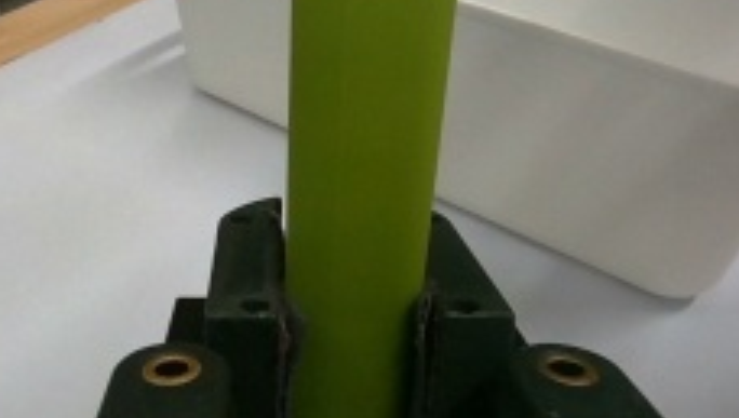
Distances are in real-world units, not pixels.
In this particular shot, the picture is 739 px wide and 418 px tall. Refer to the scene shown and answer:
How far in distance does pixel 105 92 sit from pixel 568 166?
243 mm

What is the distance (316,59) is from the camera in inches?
2.84

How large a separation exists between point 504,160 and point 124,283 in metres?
0.155

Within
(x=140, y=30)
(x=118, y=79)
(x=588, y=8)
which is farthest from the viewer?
(x=140, y=30)

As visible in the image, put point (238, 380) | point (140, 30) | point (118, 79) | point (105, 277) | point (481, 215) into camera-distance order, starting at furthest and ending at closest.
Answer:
1. point (140, 30)
2. point (118, 79)
3. point (481, 215)
4. point (105, 277)
5. point (238, 380)

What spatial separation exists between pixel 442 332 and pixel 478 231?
0.230 meters

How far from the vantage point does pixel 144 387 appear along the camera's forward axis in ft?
0.220

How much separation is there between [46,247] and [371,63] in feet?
0.820

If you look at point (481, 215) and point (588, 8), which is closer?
point (481, 215)

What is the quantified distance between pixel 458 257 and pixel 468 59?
183 mm

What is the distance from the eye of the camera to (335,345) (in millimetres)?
84

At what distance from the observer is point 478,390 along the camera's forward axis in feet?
0.269

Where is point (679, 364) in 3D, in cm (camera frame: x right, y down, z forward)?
(10.7, 5.5, 26.2)

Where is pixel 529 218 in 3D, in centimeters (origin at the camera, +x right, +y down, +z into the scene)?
(6.2, 0.4, 29.1)

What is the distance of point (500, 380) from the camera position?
3.08 inches

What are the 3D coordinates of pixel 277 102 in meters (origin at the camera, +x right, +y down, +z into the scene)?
(-0.045, -0.051, 0.338)

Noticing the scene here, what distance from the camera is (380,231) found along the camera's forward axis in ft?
0.259

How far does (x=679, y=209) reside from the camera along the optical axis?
10.00 inches

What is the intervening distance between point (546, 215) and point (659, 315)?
55 millimetres

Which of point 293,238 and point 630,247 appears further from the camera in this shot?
point 630,247

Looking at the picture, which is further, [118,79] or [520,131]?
[118,79]

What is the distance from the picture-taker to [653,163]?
248 mm

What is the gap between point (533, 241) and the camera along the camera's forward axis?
0.996 feet
